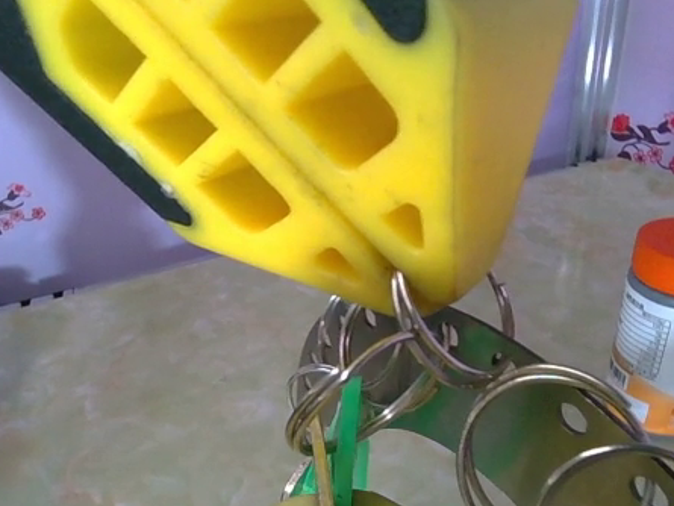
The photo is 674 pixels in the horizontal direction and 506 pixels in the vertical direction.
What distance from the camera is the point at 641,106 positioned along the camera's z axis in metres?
0.711

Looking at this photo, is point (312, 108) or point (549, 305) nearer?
point (312, 108)

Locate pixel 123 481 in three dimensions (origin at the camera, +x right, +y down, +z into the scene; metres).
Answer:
(-0.118, 0.126, 0.314)

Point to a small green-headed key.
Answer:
(349, 424)

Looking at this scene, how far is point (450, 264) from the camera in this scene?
69mm

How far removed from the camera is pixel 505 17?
0.059 meters

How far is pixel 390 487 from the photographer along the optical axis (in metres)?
0.297

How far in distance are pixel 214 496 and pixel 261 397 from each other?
0.079m

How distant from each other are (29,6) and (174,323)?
409 mm

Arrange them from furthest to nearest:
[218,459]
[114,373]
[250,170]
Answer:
[114,373]
[218,459]
[250,170]

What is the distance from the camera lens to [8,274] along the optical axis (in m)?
0.577

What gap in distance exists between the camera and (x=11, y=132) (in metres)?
0.534

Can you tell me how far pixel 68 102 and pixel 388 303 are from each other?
0.159ft

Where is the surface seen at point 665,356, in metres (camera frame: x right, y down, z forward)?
(0.161, 0.051, 0.288)

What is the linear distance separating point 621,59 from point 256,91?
77.6 centimetres

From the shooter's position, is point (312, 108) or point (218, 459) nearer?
point (312, 108)

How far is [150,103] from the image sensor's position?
7.1 centimetres

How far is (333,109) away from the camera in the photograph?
2.63 inches
